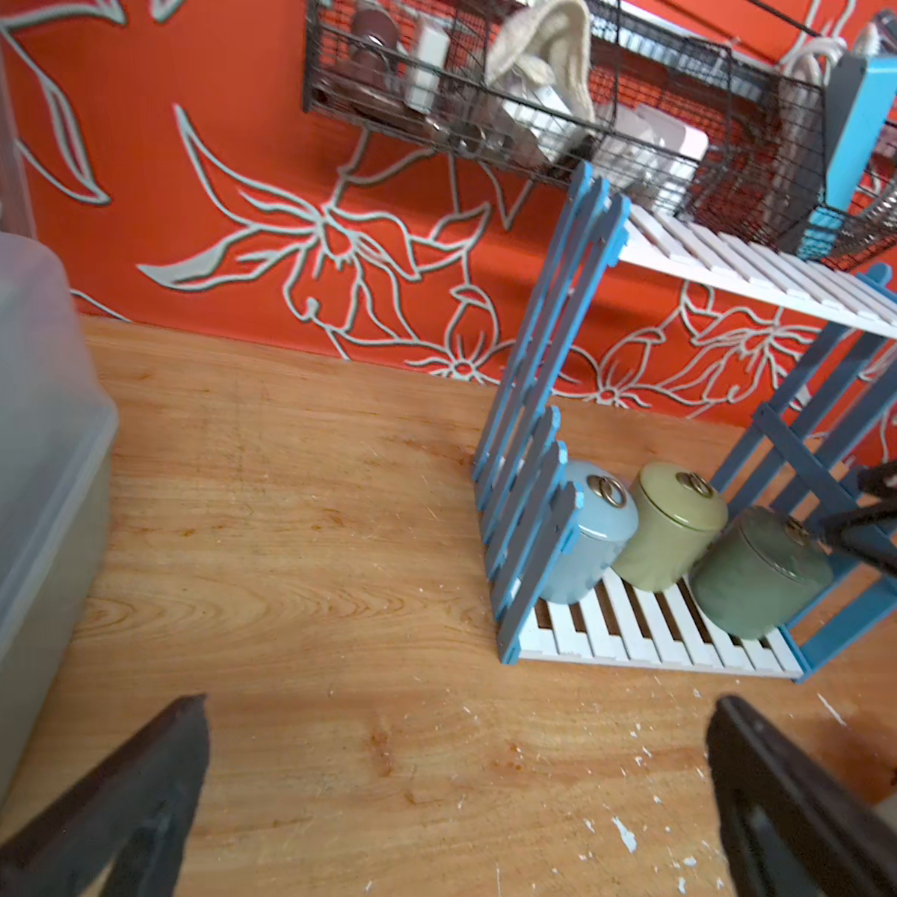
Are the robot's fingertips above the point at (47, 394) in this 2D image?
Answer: nope
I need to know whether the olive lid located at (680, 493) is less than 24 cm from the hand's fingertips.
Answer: nope
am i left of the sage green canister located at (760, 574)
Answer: yep
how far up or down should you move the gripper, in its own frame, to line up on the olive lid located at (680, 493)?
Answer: down by 14.4 cm
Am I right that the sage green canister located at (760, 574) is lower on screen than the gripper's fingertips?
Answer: nope
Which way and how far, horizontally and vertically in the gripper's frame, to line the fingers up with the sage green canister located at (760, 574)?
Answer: right by 25.5 cm; down by 19.7 cm
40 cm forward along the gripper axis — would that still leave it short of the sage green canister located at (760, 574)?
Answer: nope
